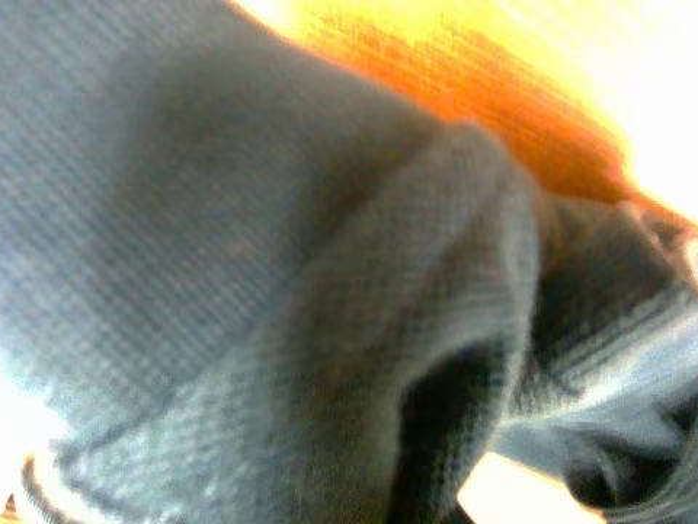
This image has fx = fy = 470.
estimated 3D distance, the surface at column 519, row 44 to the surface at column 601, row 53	1.1in.
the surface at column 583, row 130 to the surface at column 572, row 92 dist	0.6in.
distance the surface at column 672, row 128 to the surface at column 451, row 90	3.4in.
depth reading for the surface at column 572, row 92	6.5in.
